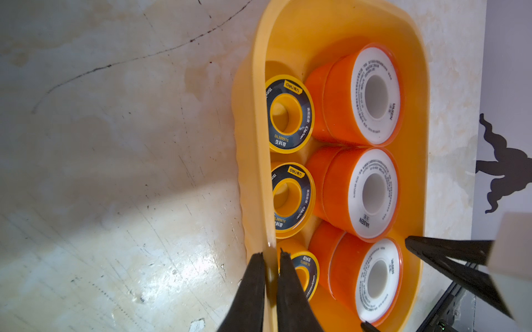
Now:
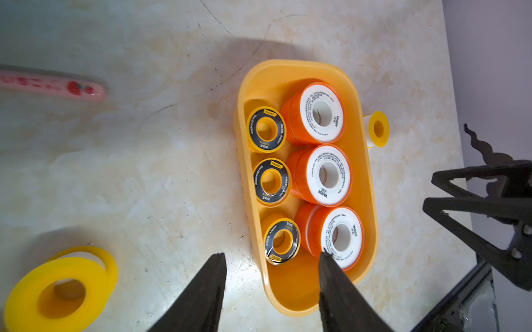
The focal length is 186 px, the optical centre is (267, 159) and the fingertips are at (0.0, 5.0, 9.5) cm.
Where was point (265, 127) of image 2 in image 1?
[281, 110]
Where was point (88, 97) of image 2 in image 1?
out of view
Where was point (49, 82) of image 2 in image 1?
out of view
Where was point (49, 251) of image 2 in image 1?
out of view
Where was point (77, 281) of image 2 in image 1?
out of view
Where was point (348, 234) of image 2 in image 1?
[385, 272]
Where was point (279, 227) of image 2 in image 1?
[294, 264]
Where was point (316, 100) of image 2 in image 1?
[371, 74]
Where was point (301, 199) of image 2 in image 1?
[324, 220]
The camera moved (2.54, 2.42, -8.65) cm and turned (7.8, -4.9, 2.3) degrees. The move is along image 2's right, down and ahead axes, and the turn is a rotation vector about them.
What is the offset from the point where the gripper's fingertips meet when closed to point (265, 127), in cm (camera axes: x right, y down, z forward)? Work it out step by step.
Same point in image 1: (281, 110)
Lens distortion: small
Corrected for the turn = (281, 110) rotated by (-7.8, 4.9, -2.3) degrees = (295, 135)
Shift in x = 295 - 265 = 30 px
Pixels from centre = 295 - 267 = 28 px
Depth = (focal length · move right - pixels from centre · move ahead) / shift = (186 · 2.54 - 28 · (-8.65)) / 30 = (472.44 - (-242.2)) / 30 = 714.64 / 30 = 23.8 cm
Right of the camera ≈ -0.3 cm
Down from the camera ≈ -3.9 cm
Offset = (right, down, depth) - fingertips = (-0.3, -3.9, 23.8) - (0.0, 5.0, 9.5) = (-0.3, -8.9, 14.3) cm
Between the fingers? no
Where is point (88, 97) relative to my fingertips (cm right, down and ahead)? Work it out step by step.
Same point in image 1: out of view, so can't triangulate
Depth by eye ≈ 16.4 cm
Right of the camera ≈ -15.8 cm
Down from the camera ≈ -5.1 cm
Offset = (right, down, depth) - fingertips = (-15.8, -5.1, 16.4) - (0.0, 5.0, 9.5) = (-15.8, -10.1, 6.9) cm
Between the fingers? no
